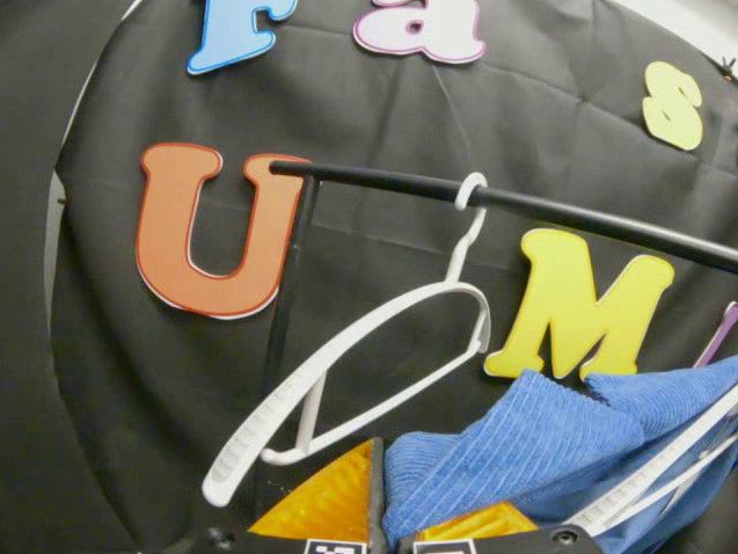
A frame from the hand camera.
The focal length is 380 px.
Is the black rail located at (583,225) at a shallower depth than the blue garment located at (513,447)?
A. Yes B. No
B.
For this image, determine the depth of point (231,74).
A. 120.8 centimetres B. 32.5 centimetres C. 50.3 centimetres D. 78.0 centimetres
C.
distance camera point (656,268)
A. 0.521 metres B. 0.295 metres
A.
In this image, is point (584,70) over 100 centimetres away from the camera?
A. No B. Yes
A.
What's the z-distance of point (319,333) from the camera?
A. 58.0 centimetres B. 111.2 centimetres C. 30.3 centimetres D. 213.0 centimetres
A.
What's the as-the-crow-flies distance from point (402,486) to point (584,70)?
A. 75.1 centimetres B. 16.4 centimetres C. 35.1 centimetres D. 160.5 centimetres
A.
